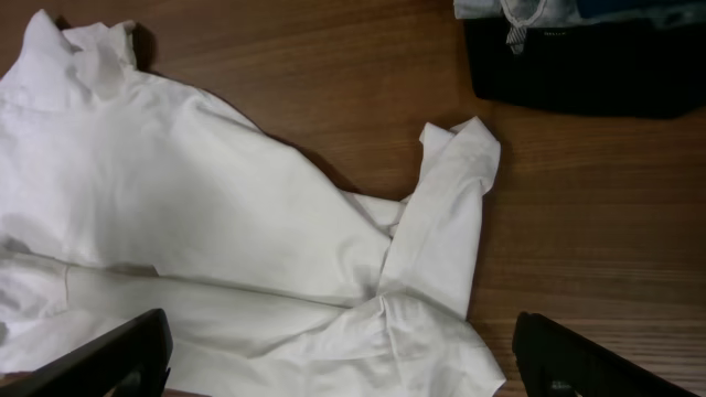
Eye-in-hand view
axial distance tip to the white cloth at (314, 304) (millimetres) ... 184
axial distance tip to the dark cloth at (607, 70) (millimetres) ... 208
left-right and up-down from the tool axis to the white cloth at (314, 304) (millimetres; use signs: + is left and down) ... 33, 154
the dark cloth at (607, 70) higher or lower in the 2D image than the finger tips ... higher
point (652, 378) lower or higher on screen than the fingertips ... lower
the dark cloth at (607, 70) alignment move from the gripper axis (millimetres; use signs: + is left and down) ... -190, -48
